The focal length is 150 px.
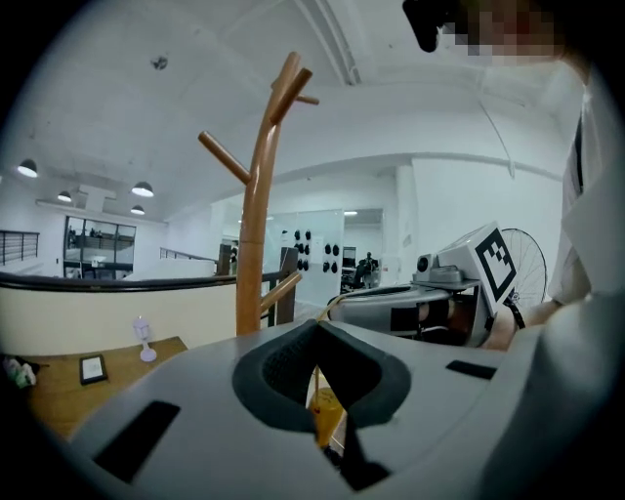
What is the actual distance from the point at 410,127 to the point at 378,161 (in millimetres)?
494

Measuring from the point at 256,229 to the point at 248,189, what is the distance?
0.053 m

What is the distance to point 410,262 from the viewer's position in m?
1.386

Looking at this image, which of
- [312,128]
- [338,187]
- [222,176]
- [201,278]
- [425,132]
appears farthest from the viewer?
[338,187]

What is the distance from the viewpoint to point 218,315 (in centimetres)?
77.8

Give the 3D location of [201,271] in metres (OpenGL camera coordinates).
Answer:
(-1.770, -0.380, -1.977)

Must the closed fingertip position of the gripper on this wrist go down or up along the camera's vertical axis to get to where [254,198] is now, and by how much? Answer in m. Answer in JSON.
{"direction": "up", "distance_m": 0.115}

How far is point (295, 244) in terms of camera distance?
12.751 feet

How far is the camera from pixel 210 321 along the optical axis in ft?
2.379

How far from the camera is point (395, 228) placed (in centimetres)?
281.7

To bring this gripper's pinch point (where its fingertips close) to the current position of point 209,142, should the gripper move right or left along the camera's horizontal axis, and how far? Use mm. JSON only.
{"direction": "left", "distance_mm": 134}

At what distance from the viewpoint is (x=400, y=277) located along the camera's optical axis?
1855mm

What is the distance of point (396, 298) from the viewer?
0.379 ft

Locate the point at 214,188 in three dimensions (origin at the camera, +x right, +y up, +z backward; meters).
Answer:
(-1.879, 1.117, -2.360)

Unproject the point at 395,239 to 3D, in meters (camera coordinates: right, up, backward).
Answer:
(1.690, 0.170, -2.798)

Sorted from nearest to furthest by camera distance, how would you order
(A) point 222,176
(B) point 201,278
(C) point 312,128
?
1. (B) point 201,278
2. (C) point 312,128
3. (A) point 222,176

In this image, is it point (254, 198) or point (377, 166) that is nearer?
point (254, 198)

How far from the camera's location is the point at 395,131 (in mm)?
1089

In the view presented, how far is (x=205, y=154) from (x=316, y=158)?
9.975 feet

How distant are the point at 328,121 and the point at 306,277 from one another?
3221 mm

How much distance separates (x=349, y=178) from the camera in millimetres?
3301

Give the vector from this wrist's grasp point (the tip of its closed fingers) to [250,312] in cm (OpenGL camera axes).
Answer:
(-8.7, -2.7, -5.7)

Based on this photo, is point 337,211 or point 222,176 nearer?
point 222,176

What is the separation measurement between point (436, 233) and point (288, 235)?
346.2 centimetres

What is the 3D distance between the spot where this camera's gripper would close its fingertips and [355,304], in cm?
3.3

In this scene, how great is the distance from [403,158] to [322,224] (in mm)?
2552
